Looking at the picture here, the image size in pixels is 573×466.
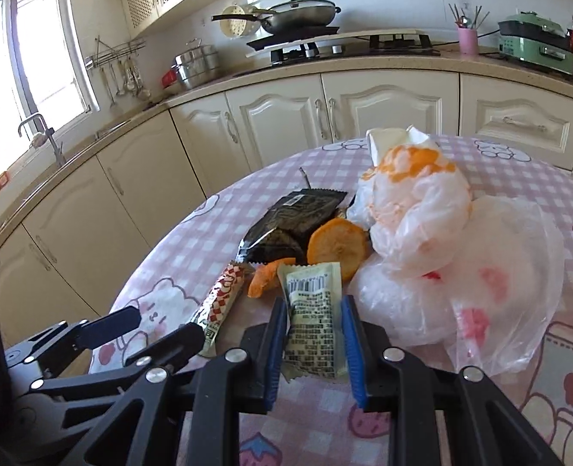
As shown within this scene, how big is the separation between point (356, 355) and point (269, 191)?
0.229 m

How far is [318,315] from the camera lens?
0.118 metres

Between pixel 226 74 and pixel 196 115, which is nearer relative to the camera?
pixel 196 115

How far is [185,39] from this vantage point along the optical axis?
1369 millimetres

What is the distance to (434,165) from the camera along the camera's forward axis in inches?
3.27

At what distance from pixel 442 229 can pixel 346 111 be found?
760mm

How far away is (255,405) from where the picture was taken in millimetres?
64

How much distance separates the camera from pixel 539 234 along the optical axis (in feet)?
0.269

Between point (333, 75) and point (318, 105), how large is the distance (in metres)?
0.118

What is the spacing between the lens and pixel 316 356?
10.9 centimetres

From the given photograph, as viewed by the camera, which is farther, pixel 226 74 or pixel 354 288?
pixel 226 74

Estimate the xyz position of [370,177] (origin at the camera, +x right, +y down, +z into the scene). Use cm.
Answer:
(5.5, -3.7, 16.8)

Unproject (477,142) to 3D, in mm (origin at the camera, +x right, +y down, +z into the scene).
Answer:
(250, -124, 269)

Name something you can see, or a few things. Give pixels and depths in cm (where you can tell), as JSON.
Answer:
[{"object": "barcode", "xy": [308, 285], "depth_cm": 13.1}, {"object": "clear plastic bag", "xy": [512, 291]}, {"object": "black snack packet", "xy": [292, 222], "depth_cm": 19.3}, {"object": "red wrapper", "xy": [221, 303], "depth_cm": 17.1}]

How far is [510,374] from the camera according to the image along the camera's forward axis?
0.087 meters

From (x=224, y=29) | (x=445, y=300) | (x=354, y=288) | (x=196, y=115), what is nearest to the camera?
(x=445, y=300)

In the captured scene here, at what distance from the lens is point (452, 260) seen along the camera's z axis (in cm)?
10.9

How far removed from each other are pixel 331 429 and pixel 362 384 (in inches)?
2.48
